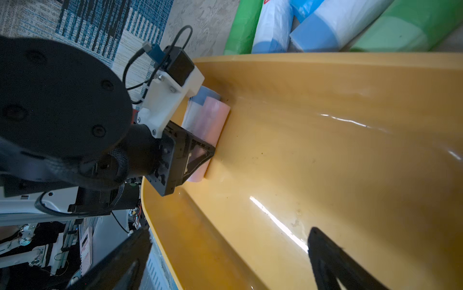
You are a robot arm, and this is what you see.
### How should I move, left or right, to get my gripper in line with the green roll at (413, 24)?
Horizontally, the green roll at (413, 24) is offset from the gripper to the right.

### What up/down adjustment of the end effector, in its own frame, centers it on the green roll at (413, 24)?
To bring the jaws onto the green roll at (413, 24) vertically in the wrist view, the gripper should travel 107 millimeters up.

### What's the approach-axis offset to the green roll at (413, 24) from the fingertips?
The approach depth from the fingertips to the green roll at (413, 24) is about 79 millimeters.

